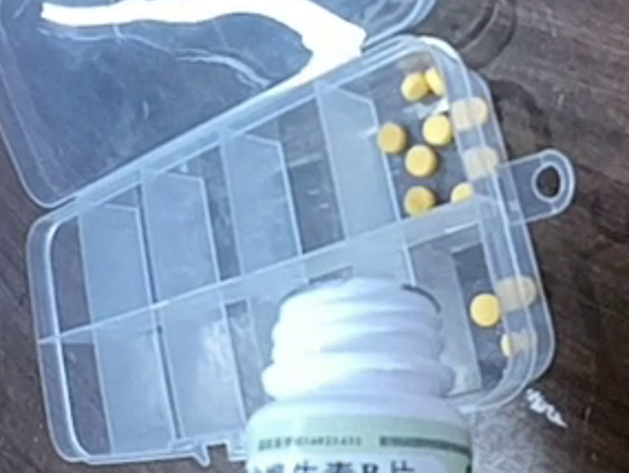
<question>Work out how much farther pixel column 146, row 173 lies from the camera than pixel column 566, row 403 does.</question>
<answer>4.7 centimetres.</answer>
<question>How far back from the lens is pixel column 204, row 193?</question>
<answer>15.9 centimetres.</answer>
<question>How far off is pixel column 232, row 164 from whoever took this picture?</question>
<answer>15.5 centimetres.</answer>
